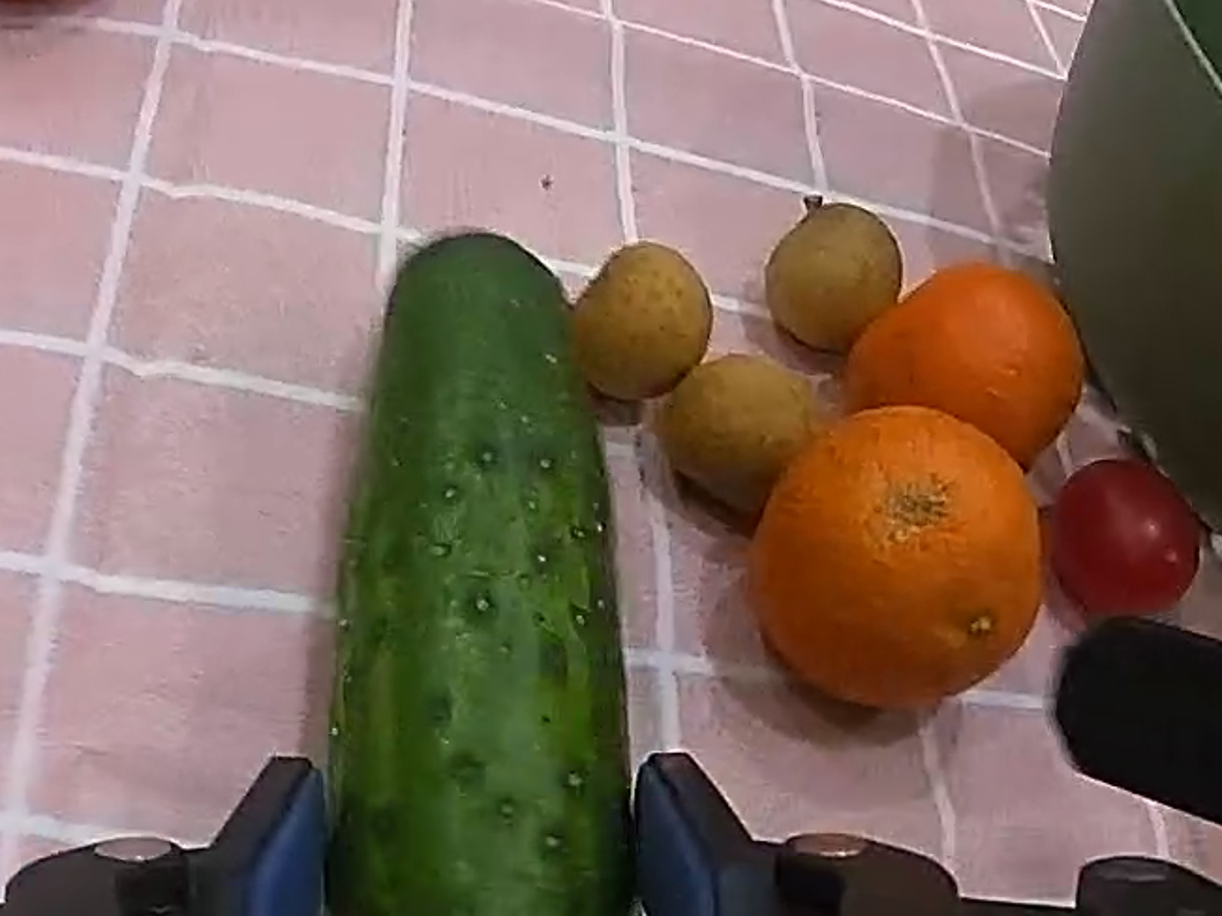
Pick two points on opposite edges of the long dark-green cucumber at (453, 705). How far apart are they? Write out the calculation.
True span ≈ 3.3 cm
Edges: (329, 705), (626, 705)
Span in the image = 626 - 329 = 297 px
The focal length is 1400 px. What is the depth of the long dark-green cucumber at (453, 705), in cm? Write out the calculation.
Distance = focal length · true span / span in the image = 1400 · 3.3 / 297 = 15.6 cm
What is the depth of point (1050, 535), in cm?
24.9
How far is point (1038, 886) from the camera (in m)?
0.21
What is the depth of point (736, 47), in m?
0.31
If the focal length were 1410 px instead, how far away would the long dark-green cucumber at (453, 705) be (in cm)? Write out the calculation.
Distance = focal length · true span / span in the image = 1410 · 3.3 / 297 = 15.7 cm
